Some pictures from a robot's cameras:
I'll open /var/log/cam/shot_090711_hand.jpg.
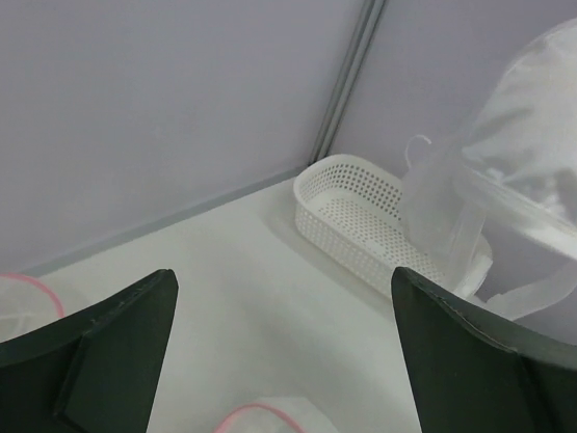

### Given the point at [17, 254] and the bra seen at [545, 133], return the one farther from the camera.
the point at [17, 254]

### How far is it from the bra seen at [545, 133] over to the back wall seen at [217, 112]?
524 mm

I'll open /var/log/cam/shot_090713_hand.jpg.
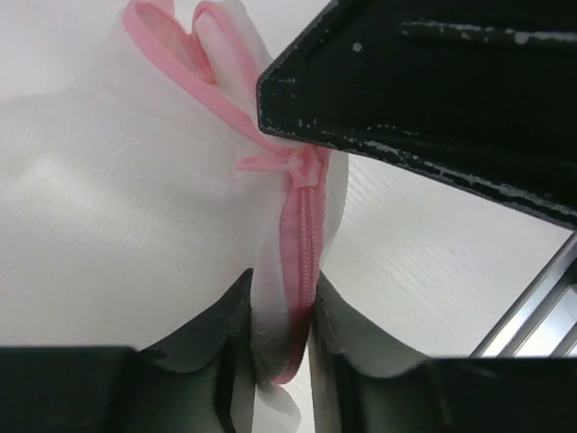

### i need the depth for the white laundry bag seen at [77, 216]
248 mm

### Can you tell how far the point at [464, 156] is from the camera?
70 mm

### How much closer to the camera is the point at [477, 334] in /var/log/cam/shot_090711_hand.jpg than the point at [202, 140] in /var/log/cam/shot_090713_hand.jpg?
177 mm

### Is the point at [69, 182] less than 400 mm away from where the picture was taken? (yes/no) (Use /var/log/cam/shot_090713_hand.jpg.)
yes

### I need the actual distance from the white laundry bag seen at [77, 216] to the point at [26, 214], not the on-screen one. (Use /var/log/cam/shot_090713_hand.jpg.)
30 mm

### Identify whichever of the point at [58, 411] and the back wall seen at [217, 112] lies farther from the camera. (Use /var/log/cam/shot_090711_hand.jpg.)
the back wall seen at [217, 112]

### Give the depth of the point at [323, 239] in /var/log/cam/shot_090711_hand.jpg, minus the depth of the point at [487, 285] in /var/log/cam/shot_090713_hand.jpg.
428 mm

